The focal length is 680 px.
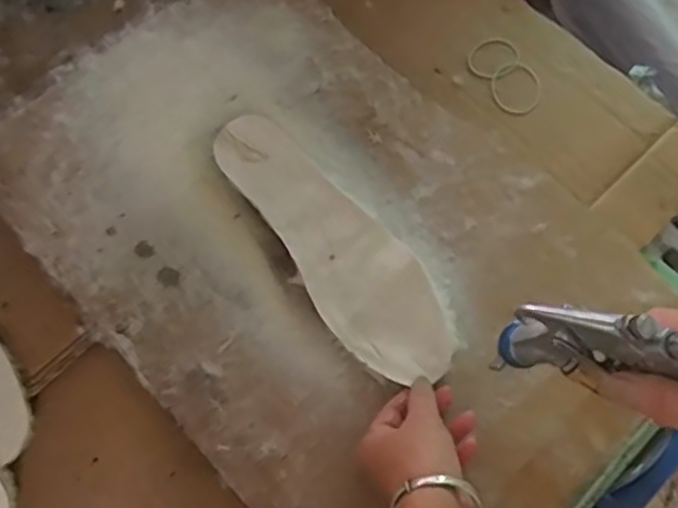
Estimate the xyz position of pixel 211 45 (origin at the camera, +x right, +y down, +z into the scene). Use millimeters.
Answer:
(-119, -194, 636)

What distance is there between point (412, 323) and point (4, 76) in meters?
0.462

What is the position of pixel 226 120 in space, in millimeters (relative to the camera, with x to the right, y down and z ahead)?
(-101, -120, 614)

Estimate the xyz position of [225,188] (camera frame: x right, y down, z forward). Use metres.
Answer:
(-0.098, -0.057, 0.592)

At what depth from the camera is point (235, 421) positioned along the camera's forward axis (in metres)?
0.530

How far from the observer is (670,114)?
2.138ft

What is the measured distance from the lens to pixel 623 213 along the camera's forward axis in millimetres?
610

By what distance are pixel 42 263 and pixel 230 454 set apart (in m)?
0.221

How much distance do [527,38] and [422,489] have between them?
46.2 centimetres

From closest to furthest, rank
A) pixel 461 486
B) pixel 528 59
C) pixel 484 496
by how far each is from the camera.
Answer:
pixel 461 486, pixel 484 496, pixel 528 59

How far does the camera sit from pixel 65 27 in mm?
692

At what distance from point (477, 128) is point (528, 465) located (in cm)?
29.4

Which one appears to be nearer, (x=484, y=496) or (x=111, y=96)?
(x=484, y=496)

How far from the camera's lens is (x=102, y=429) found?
1.744 ft

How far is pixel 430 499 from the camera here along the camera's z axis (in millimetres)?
422

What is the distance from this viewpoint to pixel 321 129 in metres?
0.615

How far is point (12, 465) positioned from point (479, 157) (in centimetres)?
45.5

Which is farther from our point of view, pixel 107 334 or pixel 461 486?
pixel 107 334

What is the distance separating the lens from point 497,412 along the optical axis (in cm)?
54.3

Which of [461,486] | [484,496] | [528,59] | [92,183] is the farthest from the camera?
[528,59]

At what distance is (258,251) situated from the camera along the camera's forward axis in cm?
57.5

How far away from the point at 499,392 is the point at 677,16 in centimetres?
45.2

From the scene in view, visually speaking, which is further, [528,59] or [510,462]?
[528,59]
